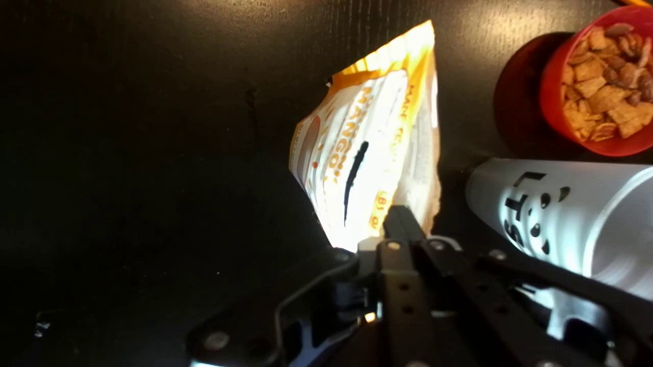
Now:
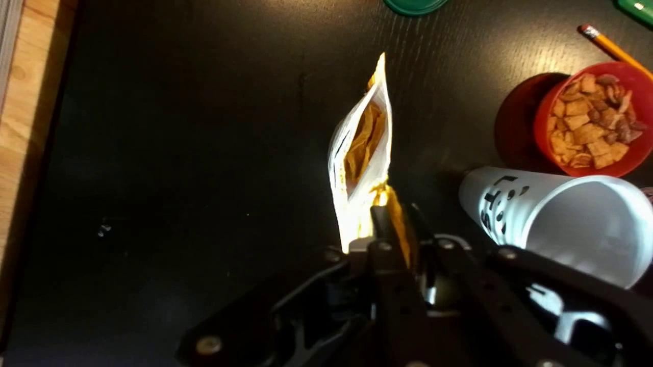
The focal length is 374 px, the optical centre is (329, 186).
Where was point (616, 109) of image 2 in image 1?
[635, 63]
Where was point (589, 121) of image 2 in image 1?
[606, 83]
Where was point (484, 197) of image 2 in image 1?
[505, 203]
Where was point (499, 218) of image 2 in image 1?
[535, 233]
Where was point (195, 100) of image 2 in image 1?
[121, 147]
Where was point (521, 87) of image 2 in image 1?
[517, 57]
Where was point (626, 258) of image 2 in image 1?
out of view
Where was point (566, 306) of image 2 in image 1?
on the gripper
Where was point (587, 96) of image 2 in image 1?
[598, 54]
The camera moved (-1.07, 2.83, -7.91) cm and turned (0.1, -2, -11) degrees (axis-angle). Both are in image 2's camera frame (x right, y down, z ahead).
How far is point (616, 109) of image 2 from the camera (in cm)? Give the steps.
Same point in image 1: (635, 63)
Lens distortion: small
Corrected for the turn = (635, 63) rotated by (-0.1, 2, 11) degrees = (676, 124)
Parallax in x = 676 - 616 = 60 px
Pixels from centre = 676 - 329 = 347 px
Depth = (focal length * move right - pixels from centre * move ahead) / parallax = (374 * (-1.07) - 347 * (-7.91)) / 60 = (-400.18 - (-2744.77)) / 60 = 2344.59 / 60 = 39.1 cm
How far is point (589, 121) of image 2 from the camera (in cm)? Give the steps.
Same point in image 1: (606, 83)
Lens distortion: small
Corrected for the turn = (606, 83) rotated by (-0.1, 2, 11) degrees = (642, 138)
Parallax in x = 642 - 589 = 53 px
Pixels from centre = 642 - 329 = 313 px
Depth = (focal length * move right - pixels from centre * move ahead) / parallax = (374 * (-1.07) - 313 * (-7.91)) / 53 = (-400.18 - (-2475.83)) / 53 = 2075.65 / 53 = 39.2 cm
